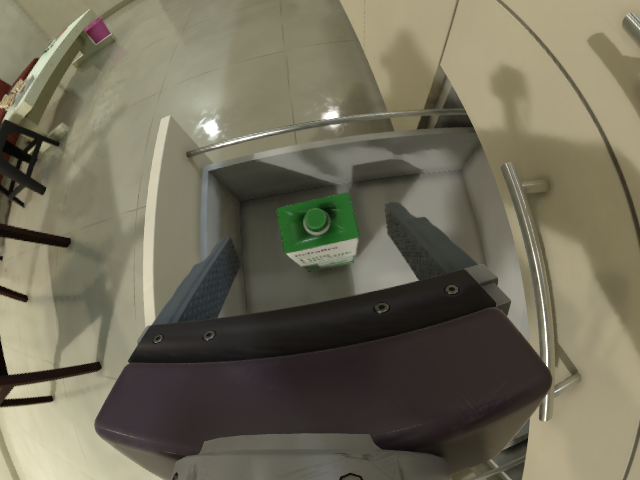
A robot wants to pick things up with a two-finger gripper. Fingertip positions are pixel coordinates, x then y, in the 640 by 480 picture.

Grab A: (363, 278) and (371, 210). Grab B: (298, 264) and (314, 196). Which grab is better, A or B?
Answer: B

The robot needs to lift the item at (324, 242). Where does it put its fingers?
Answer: [[312, 196], [325, 258]]

